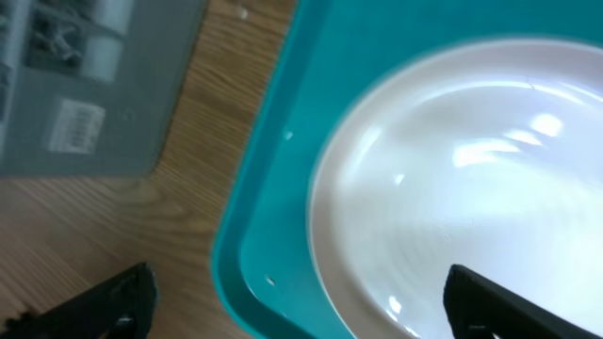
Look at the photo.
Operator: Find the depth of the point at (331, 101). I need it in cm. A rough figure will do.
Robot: Maybe 20 cm.
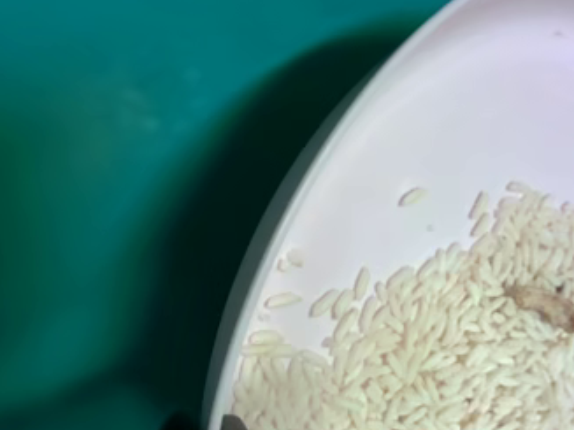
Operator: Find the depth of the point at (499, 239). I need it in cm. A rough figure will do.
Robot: Maybe 14 cm.
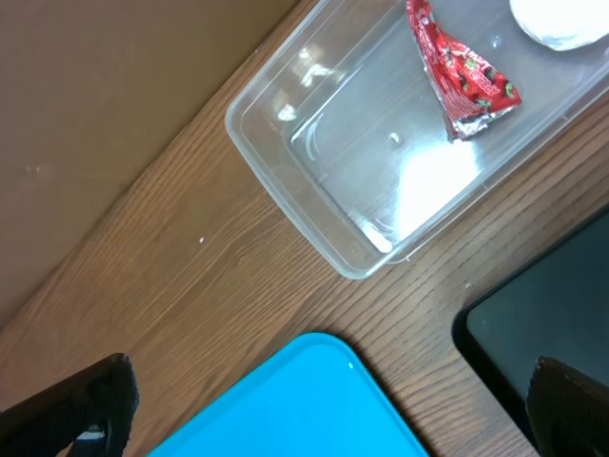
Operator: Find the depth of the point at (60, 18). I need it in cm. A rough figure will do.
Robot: Maybe 31 cm.
